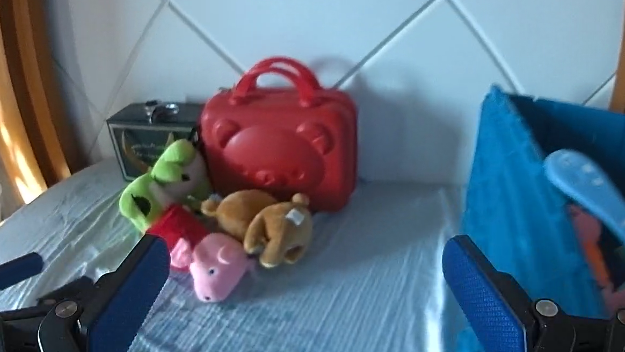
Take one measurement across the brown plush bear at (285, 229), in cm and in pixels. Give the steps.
Real size ≈ 11.2 cm
Edge pixels: (244, 238), (311, 225)
Size in the image = sqrt((311 - 244)^2 + (238 - 225)^2) = 68 px
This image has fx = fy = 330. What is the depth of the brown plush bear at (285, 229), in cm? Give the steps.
Depth = focal length * real size / size in the image = 330 * 11.2 / 68 = 54.4 cm
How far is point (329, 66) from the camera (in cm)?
66.1
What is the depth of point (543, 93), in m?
0.554
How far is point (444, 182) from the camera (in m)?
0.707
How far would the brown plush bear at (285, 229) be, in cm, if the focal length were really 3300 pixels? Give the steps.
Depth = focal length * real size / size in the image = 3300 * 11.2 / 68 = 543.5 cm
